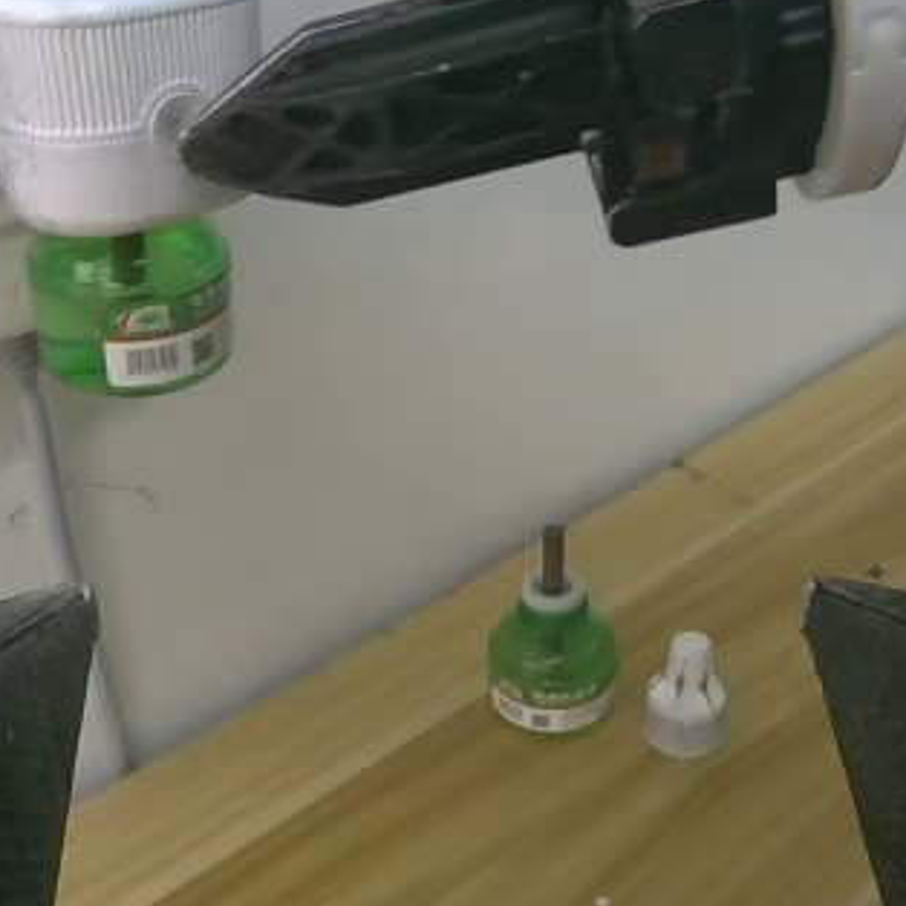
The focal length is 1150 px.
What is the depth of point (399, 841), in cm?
35.2
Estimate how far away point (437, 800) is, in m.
0.364
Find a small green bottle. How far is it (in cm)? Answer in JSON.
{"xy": [134, 307], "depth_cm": 22.8}
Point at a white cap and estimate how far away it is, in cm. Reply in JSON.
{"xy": [691, 702], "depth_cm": 36.7}
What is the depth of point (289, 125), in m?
0.181
